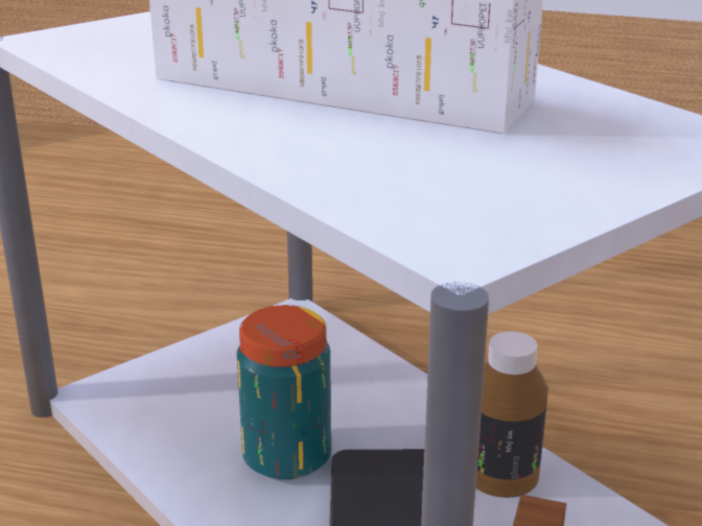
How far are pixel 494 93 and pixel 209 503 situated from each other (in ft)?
1.09

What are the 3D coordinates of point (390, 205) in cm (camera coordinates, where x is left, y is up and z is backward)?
(-1.7, 2.5, -45.0)

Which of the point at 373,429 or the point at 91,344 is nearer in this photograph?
the point at 373,429

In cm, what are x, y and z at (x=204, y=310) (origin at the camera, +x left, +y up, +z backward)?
(12.8, -4.1, -92.8)

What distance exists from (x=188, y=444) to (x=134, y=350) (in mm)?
158

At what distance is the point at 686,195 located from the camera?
1.509 ft

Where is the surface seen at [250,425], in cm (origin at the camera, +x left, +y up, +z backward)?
(6.5, -10.5, -68.7)

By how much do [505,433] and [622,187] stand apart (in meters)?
0.24

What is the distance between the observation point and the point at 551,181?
0.47m

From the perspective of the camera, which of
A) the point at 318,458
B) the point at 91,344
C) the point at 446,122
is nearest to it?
the point at 446,122

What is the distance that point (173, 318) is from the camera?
916 mm

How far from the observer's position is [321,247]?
44.2 centimetres

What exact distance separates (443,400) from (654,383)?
48.3 cm

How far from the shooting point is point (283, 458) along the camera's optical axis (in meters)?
0.69

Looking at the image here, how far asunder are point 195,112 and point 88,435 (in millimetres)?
297

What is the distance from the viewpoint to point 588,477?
0.70m

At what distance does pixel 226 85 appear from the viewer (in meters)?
0.58

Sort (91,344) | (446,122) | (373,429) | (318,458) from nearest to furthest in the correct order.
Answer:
(446,122)
(318,458)
(373,429)
(91,344)

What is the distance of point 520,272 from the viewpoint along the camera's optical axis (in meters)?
0.40

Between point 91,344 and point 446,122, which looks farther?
point 91,344

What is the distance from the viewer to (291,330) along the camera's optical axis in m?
0.67

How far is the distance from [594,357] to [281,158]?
1.472ft

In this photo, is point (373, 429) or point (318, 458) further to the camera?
point (373, 429)
